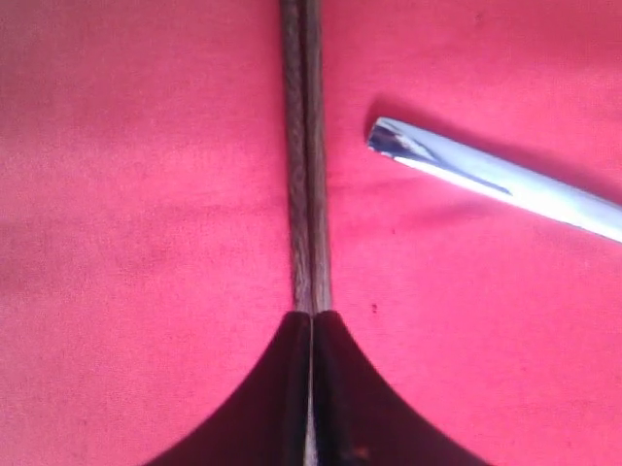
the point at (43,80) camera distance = 13 centimeters
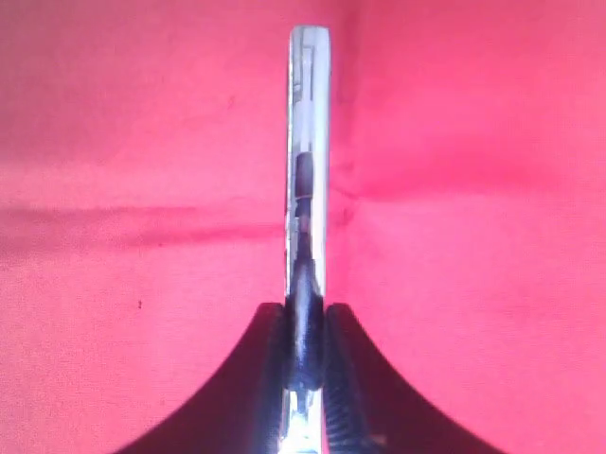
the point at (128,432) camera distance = 19 centimeters
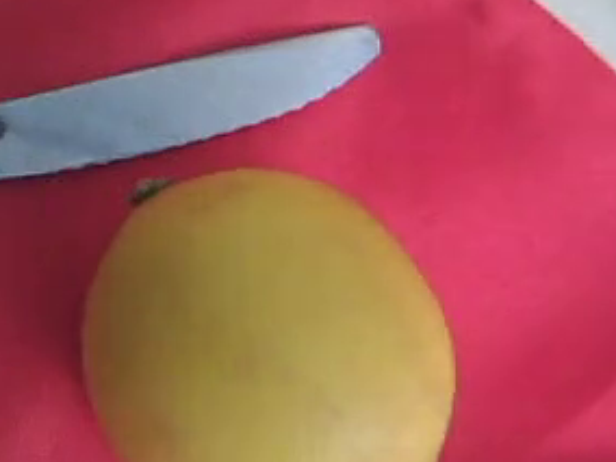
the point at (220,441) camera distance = 15 centimeters
